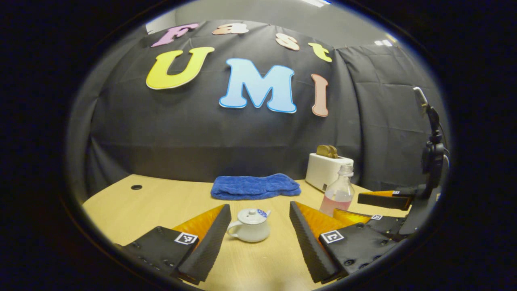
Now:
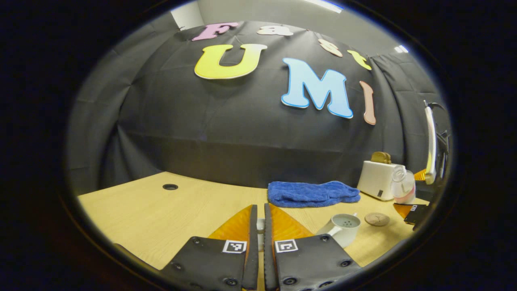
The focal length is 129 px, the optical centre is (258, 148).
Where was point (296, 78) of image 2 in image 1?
[237, 78]
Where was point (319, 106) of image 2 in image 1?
[257, 105]
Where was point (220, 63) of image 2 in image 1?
[168, 71]
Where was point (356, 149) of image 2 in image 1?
[303, 142]
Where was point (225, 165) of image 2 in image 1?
[177, 165]
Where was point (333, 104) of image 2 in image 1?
[273, 100]
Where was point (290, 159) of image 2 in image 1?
[231, 156]
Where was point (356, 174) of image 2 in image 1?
[304, 166]
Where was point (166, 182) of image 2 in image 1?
[133, 183]
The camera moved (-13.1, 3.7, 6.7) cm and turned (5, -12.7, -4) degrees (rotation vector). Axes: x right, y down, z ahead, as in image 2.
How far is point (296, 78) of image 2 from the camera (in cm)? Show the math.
In image 1: (237, 78)
Lens distortion: too large to triangulate
Depth by eye ≈ 49.7 cm
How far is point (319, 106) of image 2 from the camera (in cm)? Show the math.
In image 1: (257, 105)
Lens distortion: too large to triangulate
Depth by eye ≈ 50.5 cm
